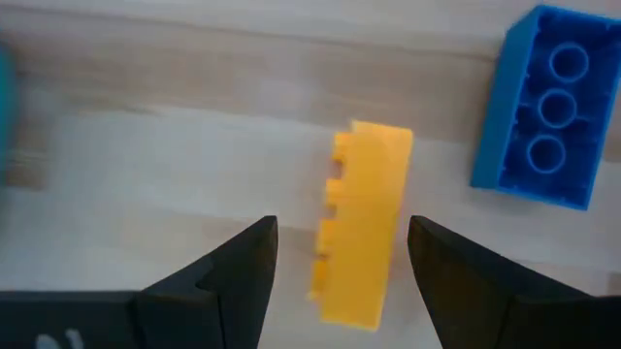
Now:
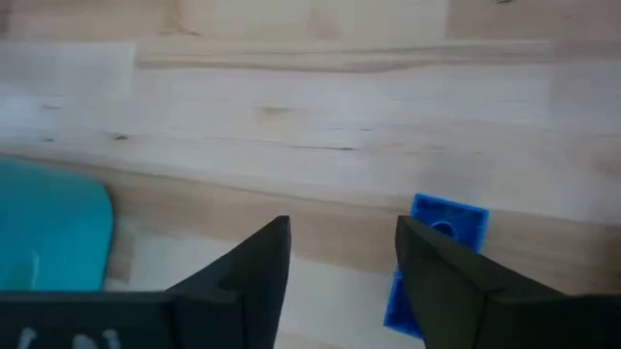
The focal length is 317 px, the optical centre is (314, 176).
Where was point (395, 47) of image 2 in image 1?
out of view
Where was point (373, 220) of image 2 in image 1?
[426, 82]
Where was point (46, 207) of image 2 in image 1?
out of view
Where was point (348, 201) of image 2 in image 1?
[392, 57]
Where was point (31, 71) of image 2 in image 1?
out of view
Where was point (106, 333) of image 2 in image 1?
on the gripper
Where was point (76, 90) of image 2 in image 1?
out of view
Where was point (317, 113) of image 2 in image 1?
out of view
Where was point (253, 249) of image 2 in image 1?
on the gripper
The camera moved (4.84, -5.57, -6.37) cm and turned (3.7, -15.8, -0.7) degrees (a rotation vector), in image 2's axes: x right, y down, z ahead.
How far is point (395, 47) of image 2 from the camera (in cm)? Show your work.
Match in image 1: out of view, so can't triangulate
Estimated depth ≈ 18.1 cm
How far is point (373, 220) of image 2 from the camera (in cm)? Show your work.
Match in image 1: (426, 82)
Lens distortion: small
Without the rotation = (426, 82) rotated by (-3.7, 15.8, 0.7) degrees = (536, 94)
Disparity in x = 536 - 373 = 163 px
Pixels from centre = 536 - 314 = 222 px
Depth = (focal length × move right - pixels from centre × move ahead) / disparity = (317 × 4.84 - 222 × (-6.37)) / 163 = (1534.28 - (-1414.14)) / 163 = 2948.42 / 163 = 18.1 cm
